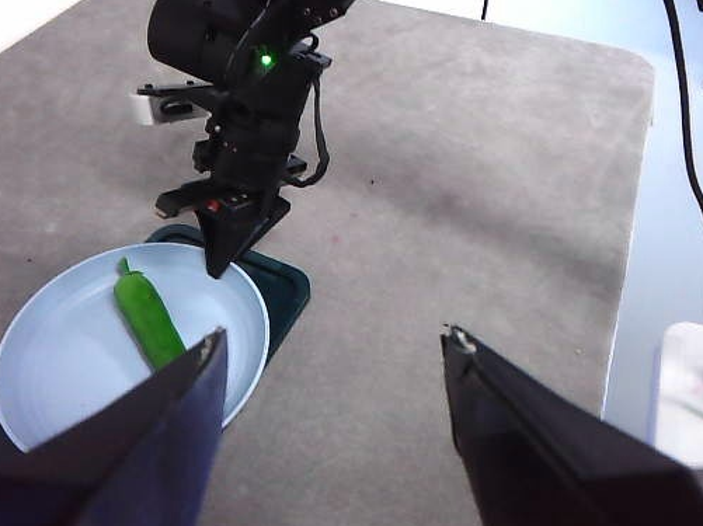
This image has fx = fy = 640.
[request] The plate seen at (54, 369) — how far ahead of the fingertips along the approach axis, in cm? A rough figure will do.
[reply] 30 cm more.
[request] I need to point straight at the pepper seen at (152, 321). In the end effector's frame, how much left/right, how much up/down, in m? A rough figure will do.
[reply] Go 0.14 m left and 0.17 m down.
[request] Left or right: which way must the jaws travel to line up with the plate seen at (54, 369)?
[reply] Left, judging by the image.
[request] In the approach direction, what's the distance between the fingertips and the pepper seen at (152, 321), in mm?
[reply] 329 mm along the approach axis.
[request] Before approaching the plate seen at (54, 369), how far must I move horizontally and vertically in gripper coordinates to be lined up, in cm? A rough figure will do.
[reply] It's 21 cm left and 20 cm down.
